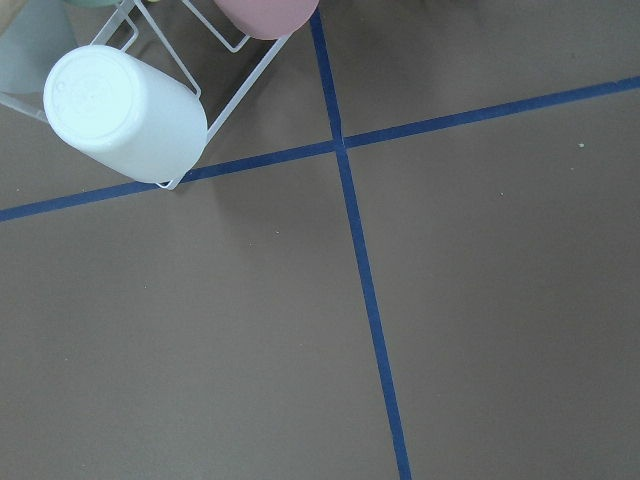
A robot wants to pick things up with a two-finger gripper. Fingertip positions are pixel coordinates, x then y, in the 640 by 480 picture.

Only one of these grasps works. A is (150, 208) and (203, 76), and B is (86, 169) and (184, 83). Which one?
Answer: B

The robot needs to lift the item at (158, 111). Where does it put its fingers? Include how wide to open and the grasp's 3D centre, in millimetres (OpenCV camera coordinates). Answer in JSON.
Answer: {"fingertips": [[95, 178], [161, 52]], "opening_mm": 83, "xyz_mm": [-112, -74, 271]}

